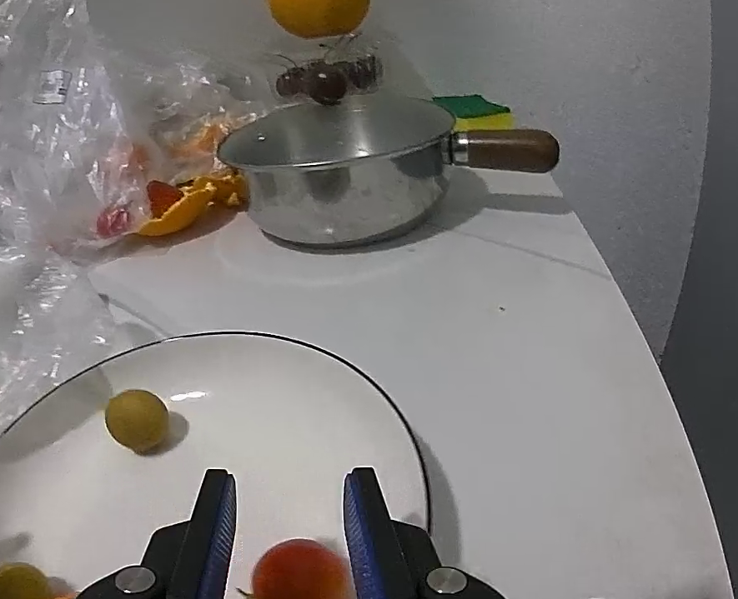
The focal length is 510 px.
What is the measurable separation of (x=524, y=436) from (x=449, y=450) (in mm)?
32

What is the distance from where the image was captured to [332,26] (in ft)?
1.421

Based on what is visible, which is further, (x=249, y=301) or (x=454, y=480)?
(x=249, y=301)

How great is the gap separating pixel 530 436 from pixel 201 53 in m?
0.573

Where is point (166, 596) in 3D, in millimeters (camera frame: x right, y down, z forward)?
(-31, 48, 68)

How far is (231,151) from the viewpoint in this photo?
1.150ft

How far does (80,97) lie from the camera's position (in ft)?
1.124

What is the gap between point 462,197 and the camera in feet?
1.279

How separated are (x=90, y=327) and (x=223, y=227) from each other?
7.80 inches

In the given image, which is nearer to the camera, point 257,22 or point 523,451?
point 523,451

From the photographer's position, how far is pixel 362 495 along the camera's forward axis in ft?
0.343

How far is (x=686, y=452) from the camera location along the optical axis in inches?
6.98

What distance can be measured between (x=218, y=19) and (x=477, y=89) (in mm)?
316

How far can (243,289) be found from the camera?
30.9 centimetres

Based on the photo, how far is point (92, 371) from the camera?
0.671 feet

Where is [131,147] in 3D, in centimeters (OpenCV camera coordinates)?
(-18.2, -12.4, 36.2)

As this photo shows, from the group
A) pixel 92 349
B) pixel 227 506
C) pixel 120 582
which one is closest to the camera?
pixel 120 582

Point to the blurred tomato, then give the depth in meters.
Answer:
(301, 583), 0.122 meters
